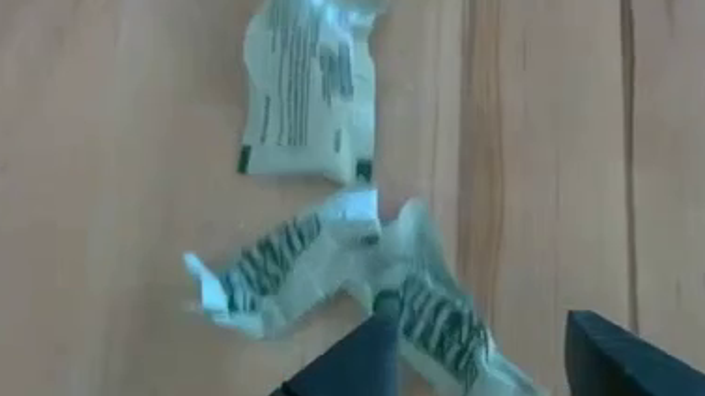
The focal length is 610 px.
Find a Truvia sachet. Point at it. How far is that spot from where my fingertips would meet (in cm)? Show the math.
Where the fingertips would meet: pixel (498, 343), depth ~ 10.9 cm
Truvia sachet: pixel (307, 58), depth ~ 14.2 cm
Ahead = object depth - fingertip depth = 14.2 - 10.9 = 3.3 cm
Right of the fingertips ~ -4.1 cm
Down from the fingertips ~ -6.1 cm
Total distance = sqrt(ahead**2 + right**2 + down**2) = sqrt(3.3**2 + (-4.1)**2 + (-6.1)**2) = 8.1 cm
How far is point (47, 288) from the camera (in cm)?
13.9
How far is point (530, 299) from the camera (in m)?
0.149
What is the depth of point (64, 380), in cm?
13.6
